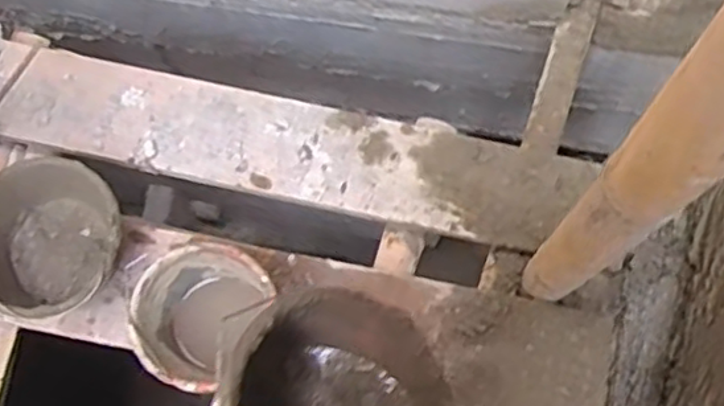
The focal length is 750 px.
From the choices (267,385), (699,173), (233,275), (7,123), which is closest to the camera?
(699,173)

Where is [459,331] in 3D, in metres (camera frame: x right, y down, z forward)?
(0.174, 0.229, 1.331)

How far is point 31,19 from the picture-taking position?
1.978 m

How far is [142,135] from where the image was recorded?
141.8 cm

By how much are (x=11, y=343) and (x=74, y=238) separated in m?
0.243

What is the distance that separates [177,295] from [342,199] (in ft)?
1.113

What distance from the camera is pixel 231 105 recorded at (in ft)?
4.735

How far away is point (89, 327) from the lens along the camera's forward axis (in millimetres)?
1371

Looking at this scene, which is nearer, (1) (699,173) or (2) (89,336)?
(1) (699,173)

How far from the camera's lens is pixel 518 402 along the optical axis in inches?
51.36

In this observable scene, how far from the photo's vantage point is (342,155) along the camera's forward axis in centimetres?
140.8

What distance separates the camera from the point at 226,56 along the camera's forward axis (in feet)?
6.809

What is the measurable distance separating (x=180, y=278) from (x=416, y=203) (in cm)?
44.0

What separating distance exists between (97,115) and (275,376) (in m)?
0.827

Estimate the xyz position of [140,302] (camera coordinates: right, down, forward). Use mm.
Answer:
(-360, 162, 1237)

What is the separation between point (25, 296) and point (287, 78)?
3.407ft

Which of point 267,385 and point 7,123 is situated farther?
point 7,123

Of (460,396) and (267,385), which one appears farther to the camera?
(460,396)

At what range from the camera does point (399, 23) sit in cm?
170.3

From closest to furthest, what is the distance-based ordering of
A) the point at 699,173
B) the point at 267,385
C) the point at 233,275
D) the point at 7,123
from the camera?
the point at 699,173 < the point at 267,385 < the point at 233,275 < the point at 7,123

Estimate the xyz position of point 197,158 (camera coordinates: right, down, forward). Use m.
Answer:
(-0.304, -0.083, 1.409)

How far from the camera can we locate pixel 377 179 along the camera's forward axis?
4.558 feet

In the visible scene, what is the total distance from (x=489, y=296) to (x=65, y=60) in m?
0.918
